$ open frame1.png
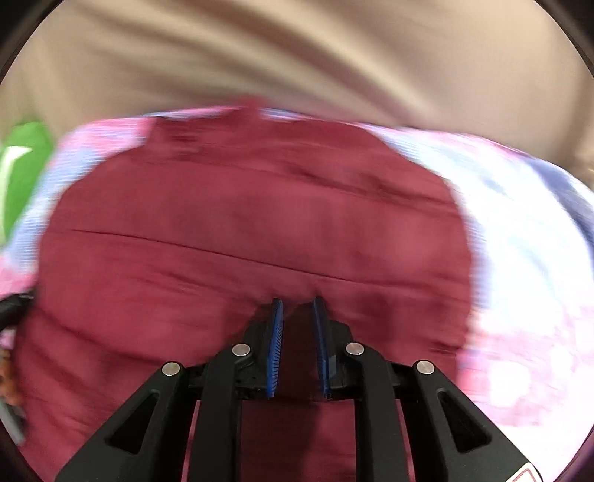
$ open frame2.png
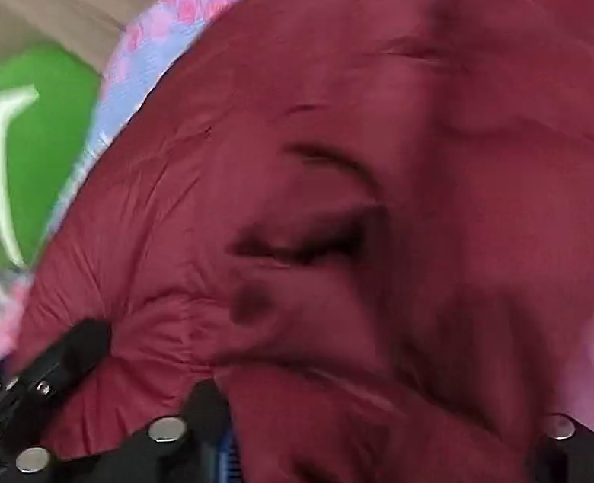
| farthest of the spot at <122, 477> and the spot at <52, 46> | The spot at <52, 46>. |
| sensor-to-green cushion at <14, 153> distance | 0.64 m. |
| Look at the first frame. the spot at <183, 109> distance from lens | 0.31 m. |
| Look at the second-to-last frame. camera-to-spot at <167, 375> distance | 0.06 m. |
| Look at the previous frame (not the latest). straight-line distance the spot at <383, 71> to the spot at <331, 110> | 0.11 m. |
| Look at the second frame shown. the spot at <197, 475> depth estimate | 0.08 m. |
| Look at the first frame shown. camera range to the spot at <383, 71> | 0.23 m. |
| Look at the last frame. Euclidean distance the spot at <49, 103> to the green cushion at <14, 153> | 0.10 m. |
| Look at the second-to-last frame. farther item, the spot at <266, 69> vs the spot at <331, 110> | The spot at <331, 110>. |
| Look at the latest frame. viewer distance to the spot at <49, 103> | 0.64 m. |
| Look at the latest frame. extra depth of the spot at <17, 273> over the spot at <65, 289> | 0.55 m. |
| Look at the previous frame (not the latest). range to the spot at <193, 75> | 0.25 m. |
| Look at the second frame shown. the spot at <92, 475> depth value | 0.07 m. |
